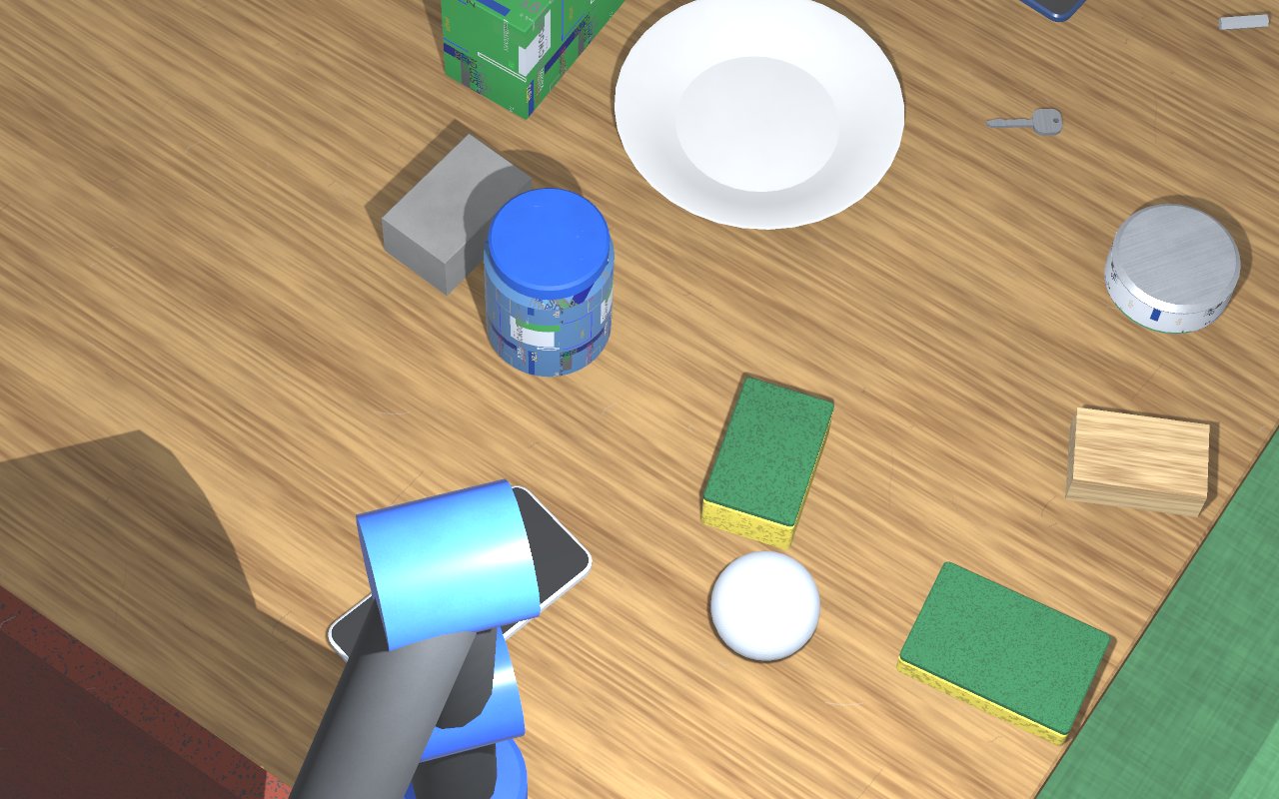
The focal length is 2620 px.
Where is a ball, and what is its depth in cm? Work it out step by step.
Pixel: (765, 605)
Edge pixels: (711, 606), (819, 606)
Span in the image = 819 - 711 = 108 px
True span ≈ 6.5 cm
Distance = focal length × true span / span in the image = 2620 × 6.5 / 108 = 157.7 cm
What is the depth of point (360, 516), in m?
1.190
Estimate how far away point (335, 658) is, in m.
1.606
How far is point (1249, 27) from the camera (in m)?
1.854
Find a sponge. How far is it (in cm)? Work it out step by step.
Pixel: (1003, 652)
Edge pixels: (919, 613), (1086, 691)
Span in the image = √((1086 - 919)² + (691 - 613)²) = 184 px
True span ≈ 11.1 cm
Distance = focal length × true span / span in the image = 2620 × 11.1 / 184 = 158.1 cm
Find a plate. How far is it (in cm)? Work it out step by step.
Pixel: (759, 111)
Edge pixels: (616, 114), (903, 114)
Span in the image = 903 - 616 = 287 px
True span ≈ 19.6 cm
Distance = focal length × true span / span in the image = 2620 × 19.6 / 287 = 178.9 cm
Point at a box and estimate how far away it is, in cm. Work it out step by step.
Pixel: (452, 213)
Edge pixels: (410, 269), (495, 152)
Span in the image = √((495 - 410)² + (269 - 152)²) = 145 px
True span ≈ 9.6 cm
Distance = focal length × true span / span in the image = 2620 × 9.6 / 145 = 173.5 cm
